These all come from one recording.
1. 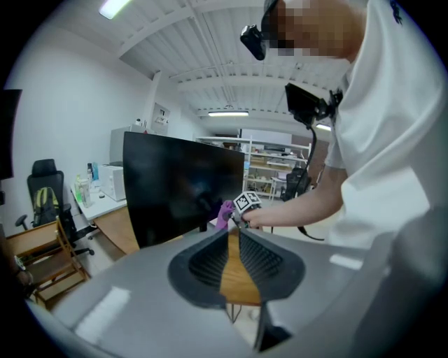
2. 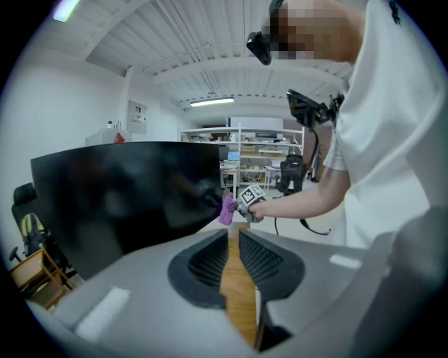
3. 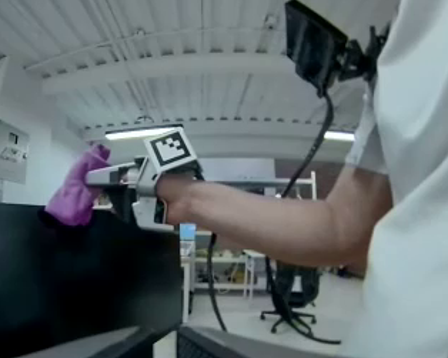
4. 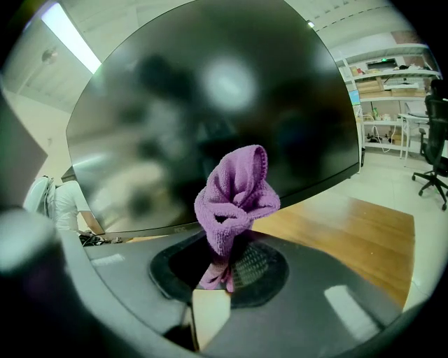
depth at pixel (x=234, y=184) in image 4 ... 100mm
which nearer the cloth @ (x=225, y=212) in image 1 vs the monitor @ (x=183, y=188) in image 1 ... the monitor
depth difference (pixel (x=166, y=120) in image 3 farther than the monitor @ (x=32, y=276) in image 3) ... 3220mm
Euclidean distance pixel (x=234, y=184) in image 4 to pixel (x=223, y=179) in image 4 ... 12mm
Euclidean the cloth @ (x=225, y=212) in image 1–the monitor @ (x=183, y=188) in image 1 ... 259mm
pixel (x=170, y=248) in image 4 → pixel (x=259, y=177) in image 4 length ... 95mm
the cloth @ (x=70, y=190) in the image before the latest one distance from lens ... 288mm
